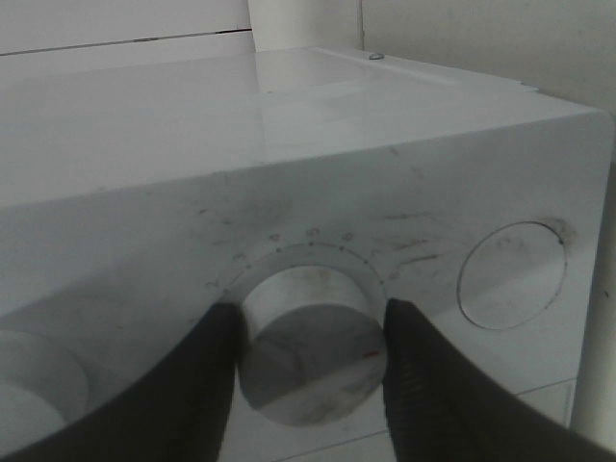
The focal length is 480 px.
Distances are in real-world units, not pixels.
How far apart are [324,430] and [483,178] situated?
0.087 meters

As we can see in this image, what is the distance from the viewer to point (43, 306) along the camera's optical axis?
0.111m

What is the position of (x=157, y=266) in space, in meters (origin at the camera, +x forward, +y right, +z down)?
(0.114, -0.035, 0.013)

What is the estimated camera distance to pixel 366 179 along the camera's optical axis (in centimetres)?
11.9

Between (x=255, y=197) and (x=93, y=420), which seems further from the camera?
(x=255, y=197)

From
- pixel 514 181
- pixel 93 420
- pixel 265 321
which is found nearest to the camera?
pixel 93 420

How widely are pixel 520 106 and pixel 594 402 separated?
12.0 cm

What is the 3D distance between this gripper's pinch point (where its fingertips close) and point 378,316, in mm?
23

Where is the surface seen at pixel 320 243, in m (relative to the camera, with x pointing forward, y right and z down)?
(0.122, 0.003, 0.008)

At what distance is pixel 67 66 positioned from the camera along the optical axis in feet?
2.758

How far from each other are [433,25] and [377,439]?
203 mm

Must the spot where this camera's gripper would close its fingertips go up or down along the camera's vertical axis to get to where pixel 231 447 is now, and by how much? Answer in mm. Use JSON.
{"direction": "down", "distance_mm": 36}

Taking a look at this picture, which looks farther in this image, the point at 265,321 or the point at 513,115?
the point at 513,115

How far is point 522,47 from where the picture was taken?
189 mm

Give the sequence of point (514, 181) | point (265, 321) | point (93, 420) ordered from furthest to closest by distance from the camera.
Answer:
point (514, 181) > point (265, 321) > point (93, 420)

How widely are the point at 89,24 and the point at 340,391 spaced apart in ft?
2.848

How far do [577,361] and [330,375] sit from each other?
9.6cm

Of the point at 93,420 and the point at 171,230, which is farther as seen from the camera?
the point at 171,230

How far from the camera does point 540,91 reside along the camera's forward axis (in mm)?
183

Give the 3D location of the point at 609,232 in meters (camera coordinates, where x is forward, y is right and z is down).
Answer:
(0.162, 0.101, 0.006)

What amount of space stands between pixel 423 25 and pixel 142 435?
253 mm

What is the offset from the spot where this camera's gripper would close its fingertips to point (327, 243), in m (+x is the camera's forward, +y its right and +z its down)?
(0.002, 0.005, -0.023)

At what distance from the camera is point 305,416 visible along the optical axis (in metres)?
0.118

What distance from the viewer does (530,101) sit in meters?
0.143

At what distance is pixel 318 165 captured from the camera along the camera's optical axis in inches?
4.52

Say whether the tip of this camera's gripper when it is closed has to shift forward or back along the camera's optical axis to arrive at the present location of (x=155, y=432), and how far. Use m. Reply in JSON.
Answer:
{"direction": "back", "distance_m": 0.055}

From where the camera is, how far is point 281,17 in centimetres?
62.2
